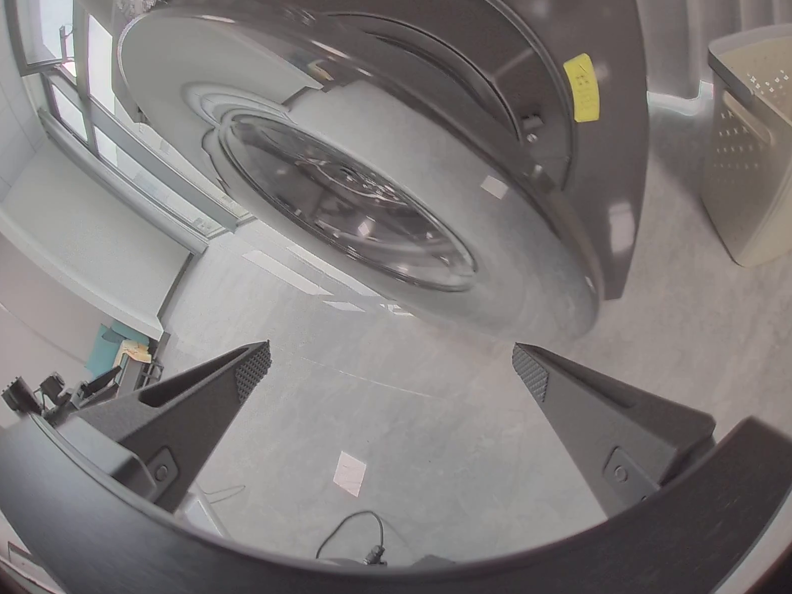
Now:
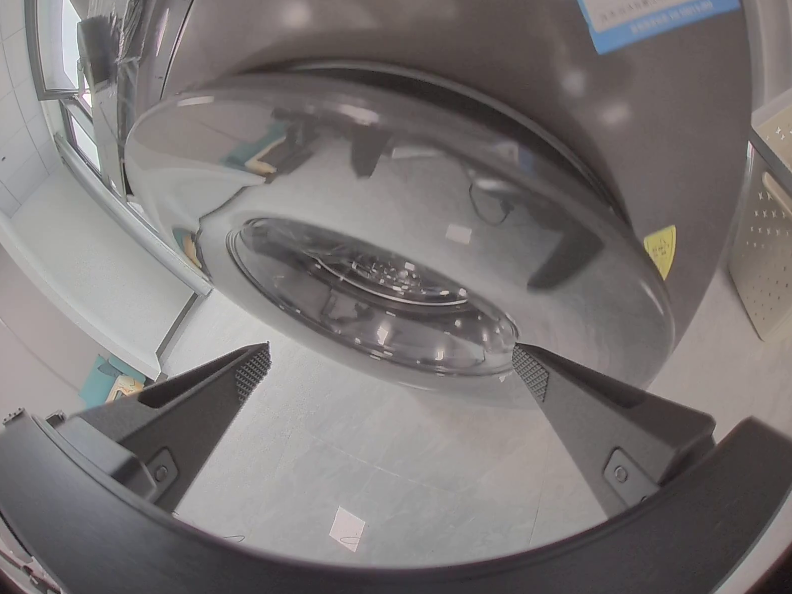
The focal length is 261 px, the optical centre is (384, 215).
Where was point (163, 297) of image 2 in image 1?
[160, 260]
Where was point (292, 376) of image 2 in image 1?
[290, 310]
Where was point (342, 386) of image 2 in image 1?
[338, 312]
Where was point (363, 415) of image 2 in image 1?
[359, 335]
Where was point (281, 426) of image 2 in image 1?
[282, 359]
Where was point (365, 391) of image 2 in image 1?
[359, 314]
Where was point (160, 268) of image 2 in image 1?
[155, 232]
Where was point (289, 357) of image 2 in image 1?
[287, 295]
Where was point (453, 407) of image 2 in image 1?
[441, 318]
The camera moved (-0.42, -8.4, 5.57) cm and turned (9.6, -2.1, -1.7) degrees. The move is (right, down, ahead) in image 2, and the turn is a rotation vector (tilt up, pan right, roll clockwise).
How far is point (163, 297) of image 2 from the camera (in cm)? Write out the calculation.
Same point in image 1: (160, 260)
Lens distortion: too large to triangulate
Depth: about 241.1 cm
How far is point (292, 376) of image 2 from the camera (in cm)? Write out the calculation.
Same point in image 1: (290, 310)
Lens distortion: too large to triangulate
Depth: about 94.6 cm
